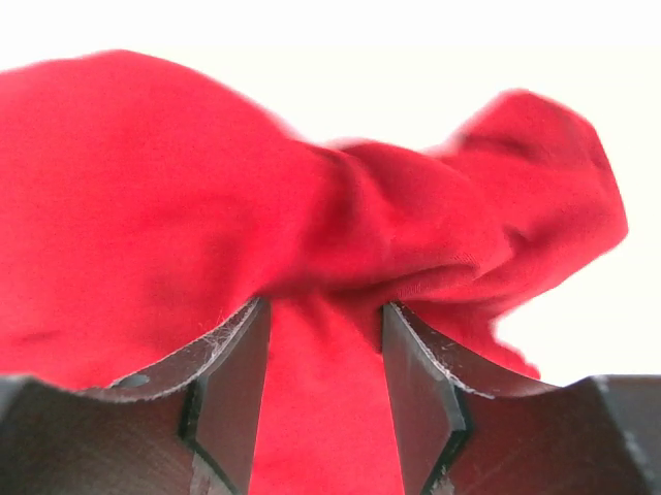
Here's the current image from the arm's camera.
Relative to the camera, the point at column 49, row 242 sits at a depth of 165 millimeters.
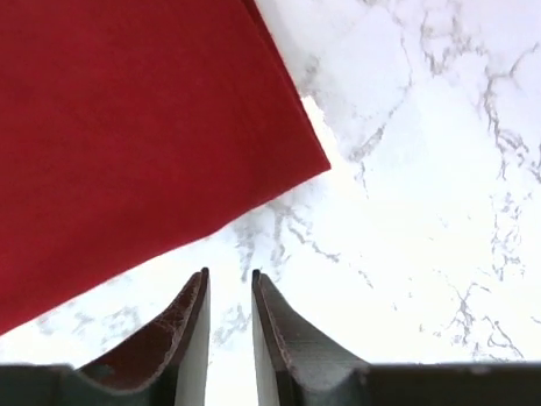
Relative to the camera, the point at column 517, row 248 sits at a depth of 188 millimeters.
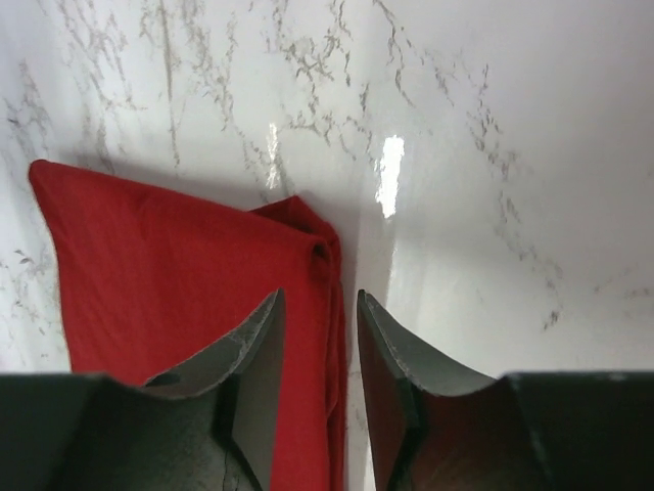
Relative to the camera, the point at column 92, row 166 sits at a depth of 277 millimeters.
